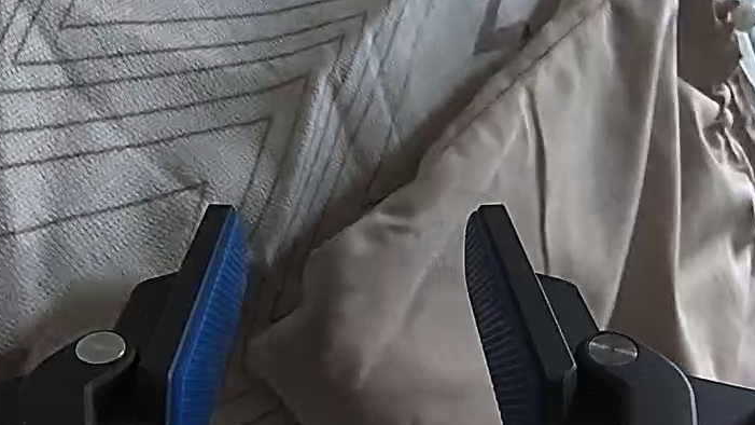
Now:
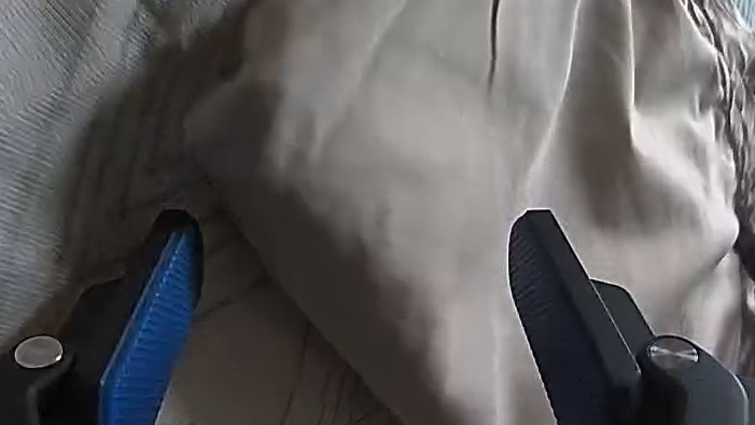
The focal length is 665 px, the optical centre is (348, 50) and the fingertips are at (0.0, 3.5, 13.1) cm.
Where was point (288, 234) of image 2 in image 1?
out of view
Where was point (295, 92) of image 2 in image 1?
[342, 336]
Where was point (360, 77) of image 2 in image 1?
[402, 318]
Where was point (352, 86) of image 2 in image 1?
[394, 328]
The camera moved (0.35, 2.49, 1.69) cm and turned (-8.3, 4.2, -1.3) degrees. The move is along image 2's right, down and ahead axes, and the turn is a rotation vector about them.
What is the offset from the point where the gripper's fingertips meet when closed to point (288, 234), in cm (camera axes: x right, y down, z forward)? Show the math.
Same point in image 1: out of view, so can't triangulate
Depth: about 12.1 cm
Right of the camera: about -1.1 cm
Down from the camera: about 3.5 cm
Offset = (right, down, depth) - fingertips = (-1.1, 3.5, 12.1) - (0.0, 3.5, 13.1) = (-1.1, 0.0, -1.0) cm
If I closed now, would that point be between the fingertips? yes
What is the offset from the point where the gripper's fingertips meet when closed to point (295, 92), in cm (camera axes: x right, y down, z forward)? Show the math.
Same point in image 1: (342, 336)
Lens distortion: too large to triangulate
Depth: about 11.7 cm
Right of the camera = (x - centre x) * depth / focal length = (295 - 348) * 11.7 / 665 = -0.9 cm
Down from the camera = (y - centre y) * depth / focal length = (92 - 50) * 11.7 / 665 = 0.7 cm
Offset = (right, down, depth) - fingertips = (-0.9, 0.7, 11.7) - (0.0, 3.5, 13.1) = (-0.9, -2.8, -1.4) cm
If I closed now, would that point be between the fingertips? no
